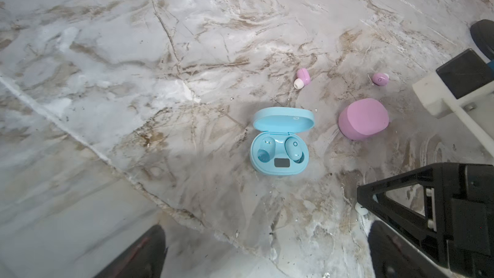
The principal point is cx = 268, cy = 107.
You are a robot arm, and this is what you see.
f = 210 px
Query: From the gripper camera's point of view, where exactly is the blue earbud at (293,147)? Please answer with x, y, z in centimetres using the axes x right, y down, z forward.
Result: [2.6, 2.5, 20.0]
